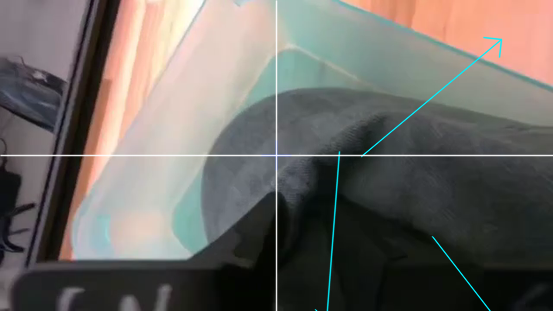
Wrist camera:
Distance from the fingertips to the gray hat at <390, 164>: 4 cm.
